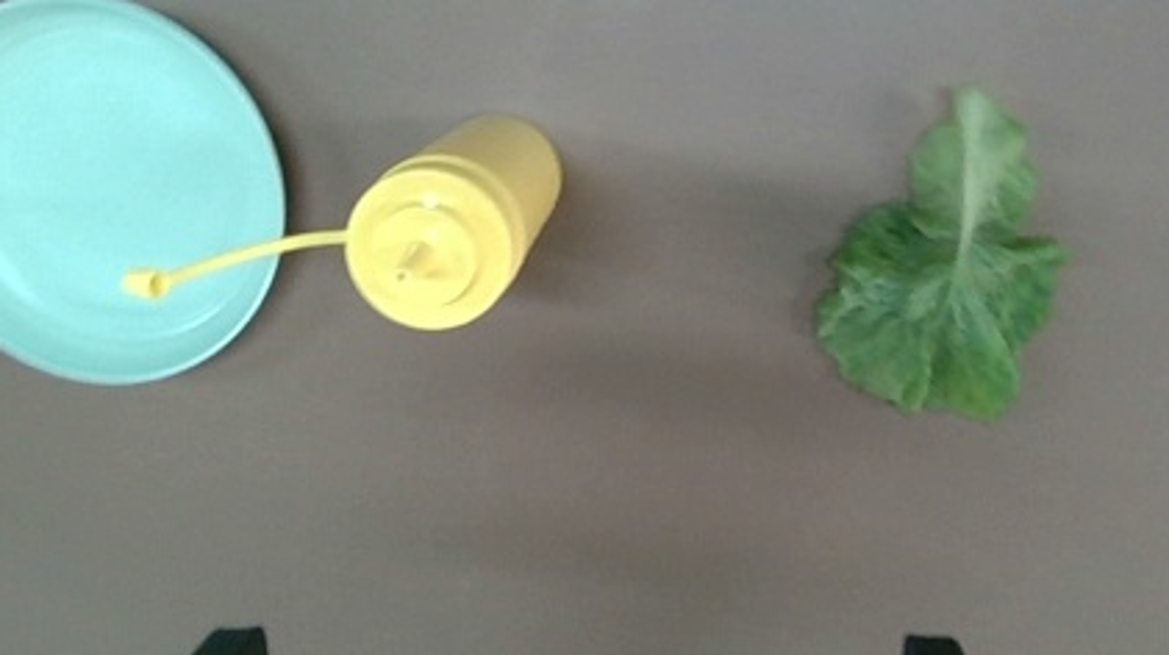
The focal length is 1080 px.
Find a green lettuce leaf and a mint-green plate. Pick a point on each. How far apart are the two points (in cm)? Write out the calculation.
Green lettuce leaf: at (928, 315), depth ≈ 54.6 cm
Mint-green plate: at (79, 140), depth ≈ 54.9 cm
Gap across the image ≈ 44.4 cm
Depth gap = 54.9 − 54.6 = 0.3 cm
Total distance = √(gap across the image² + depth gap²) = √(44.4² + 0.3²) = 44.4 cm
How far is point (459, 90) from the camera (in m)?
0.54
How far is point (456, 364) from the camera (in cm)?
57.9
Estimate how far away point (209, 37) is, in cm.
54.0
